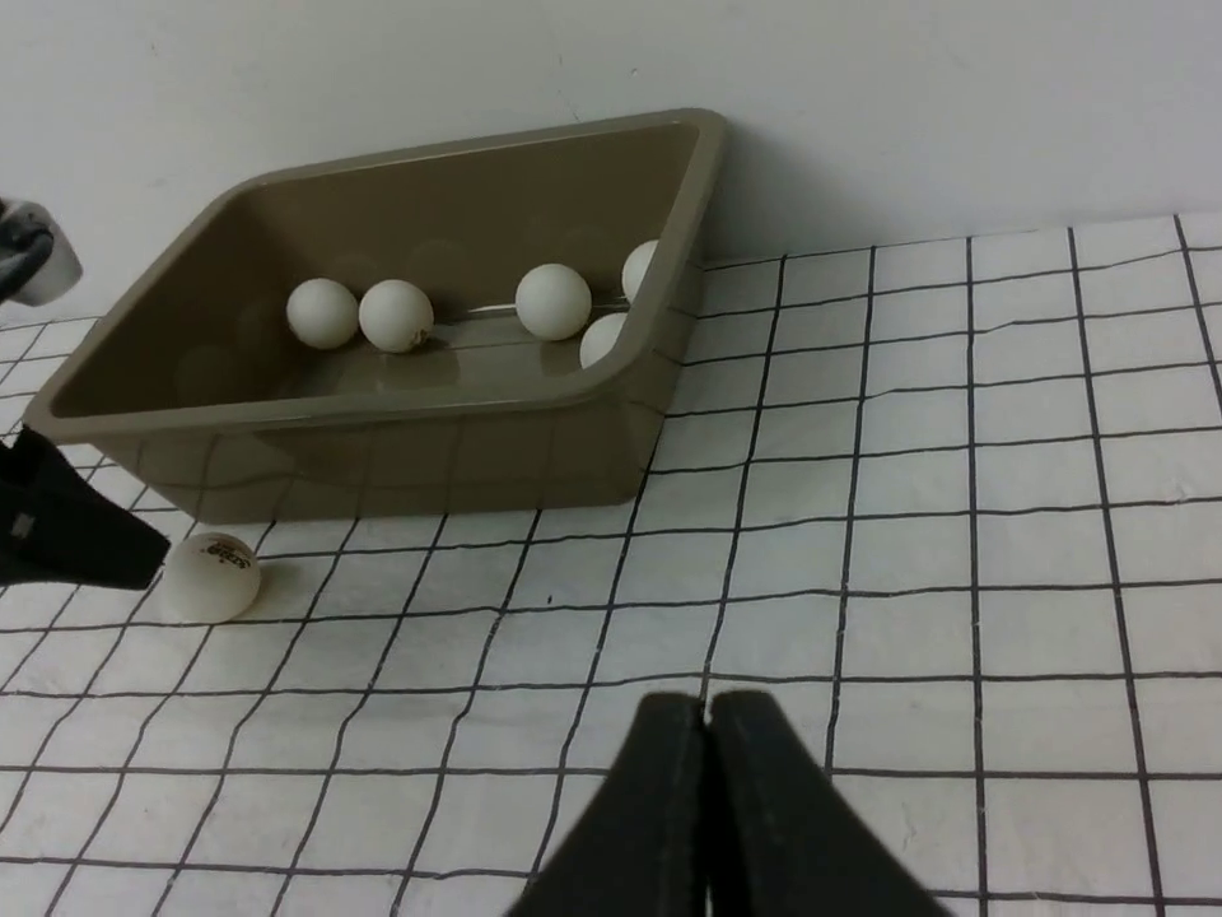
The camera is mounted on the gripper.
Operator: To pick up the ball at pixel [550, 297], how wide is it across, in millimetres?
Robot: About 39 millimetres.
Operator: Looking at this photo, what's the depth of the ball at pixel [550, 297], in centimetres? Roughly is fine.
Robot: Looks like 59 centimetres.
